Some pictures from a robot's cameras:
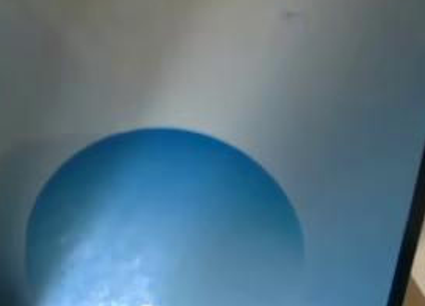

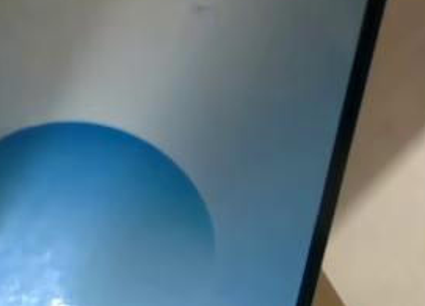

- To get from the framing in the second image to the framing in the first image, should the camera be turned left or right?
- left
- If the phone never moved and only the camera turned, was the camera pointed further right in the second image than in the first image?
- yes
